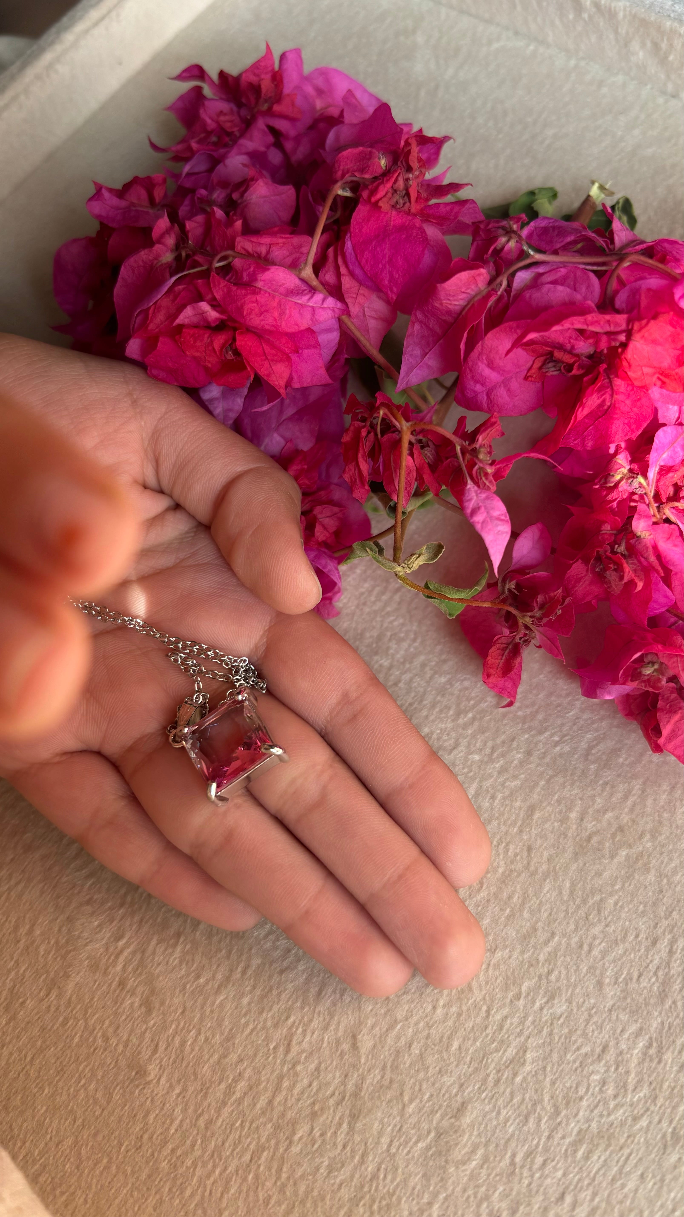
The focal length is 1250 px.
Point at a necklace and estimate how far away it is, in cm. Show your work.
Position in the image: (215, 728)
Edges: (91, 601), (259, 774)
Apparent span = sqrt((259 - 91)^2 + (774 - 601)^2) = 241 px
Actual span ≈ 6.1 cm
Depth = focal length * actual span / apparent span = 1250 * 6.1 / 241 = 31.6 cm
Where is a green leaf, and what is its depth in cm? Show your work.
Position in the image: (526, 205)
Edges: (483, 214), (558, 196)
Apparent span = sqrt((558 - 483)^2 + (214 - 196)^2) = 77 px
Actual span ≈ 2.2 cm
Depth = focal length * actual span / apparent span = 1250 * 2.2 / 77 = 35.7 cm
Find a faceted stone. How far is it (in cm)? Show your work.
Position in the image: (229, 741)
Edges: (210, 784), (250, 690)
Apparent span = sqrt((250 - 210)^2 + (784 - 690)^2) = 102 px
Actual span ≈ 2.6 cm
Depth = focal length * actual span / apparent span = 1250 * 2.6 / 102 = 31.9 cm
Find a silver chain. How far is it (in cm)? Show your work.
Position in the image: (184, 650)
Edges: (69, 599), (264, 687)
Apparent span = sqrt((264 - 69)^2 + (687 - 599)^2) = 214 px
Actual span ≈ 5.7 cm
Depth = focal length * actual span / apparent span = 1250 * 5.7 / 214 = 33.3 cm
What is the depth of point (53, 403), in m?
0.333
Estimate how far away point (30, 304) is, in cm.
39.5
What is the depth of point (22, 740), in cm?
32.2
